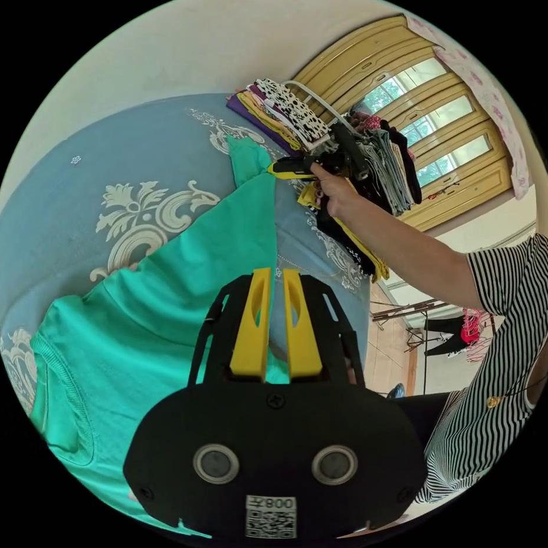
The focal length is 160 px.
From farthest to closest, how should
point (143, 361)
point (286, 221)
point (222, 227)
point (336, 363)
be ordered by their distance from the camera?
point (286, 221), point (222, 227), point (143, 361), point (336, 363)

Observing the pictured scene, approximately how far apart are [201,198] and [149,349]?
1.000 ft

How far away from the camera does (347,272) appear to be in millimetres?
566

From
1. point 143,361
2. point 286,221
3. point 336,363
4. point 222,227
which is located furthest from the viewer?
point 286,221

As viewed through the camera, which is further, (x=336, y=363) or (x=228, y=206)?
(x=228, y=206)

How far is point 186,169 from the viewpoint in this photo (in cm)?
31.5

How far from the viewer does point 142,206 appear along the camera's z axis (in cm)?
23.7

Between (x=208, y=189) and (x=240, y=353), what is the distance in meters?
0.381

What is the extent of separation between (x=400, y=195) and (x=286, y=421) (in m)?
1.008

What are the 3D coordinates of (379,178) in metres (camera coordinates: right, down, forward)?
(0.532, -0.486, 0.648)

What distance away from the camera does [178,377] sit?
7.37 inches

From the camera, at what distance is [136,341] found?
0.556 ft

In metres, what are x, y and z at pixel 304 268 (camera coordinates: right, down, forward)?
(0.081, -0.014, 0.433)

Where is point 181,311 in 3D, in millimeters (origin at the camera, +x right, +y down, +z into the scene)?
(-141, 57, 225)

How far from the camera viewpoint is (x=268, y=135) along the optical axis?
0.585 metres

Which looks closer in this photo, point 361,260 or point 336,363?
point 336,363

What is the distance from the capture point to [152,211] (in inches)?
9.79

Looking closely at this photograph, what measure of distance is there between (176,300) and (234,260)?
137 mm

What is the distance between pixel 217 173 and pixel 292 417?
18.50 inches

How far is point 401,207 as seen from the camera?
695mm

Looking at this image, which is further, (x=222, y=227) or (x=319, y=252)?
(x=319, y=252)

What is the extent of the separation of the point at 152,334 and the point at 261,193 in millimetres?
393

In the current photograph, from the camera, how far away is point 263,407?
44 mm
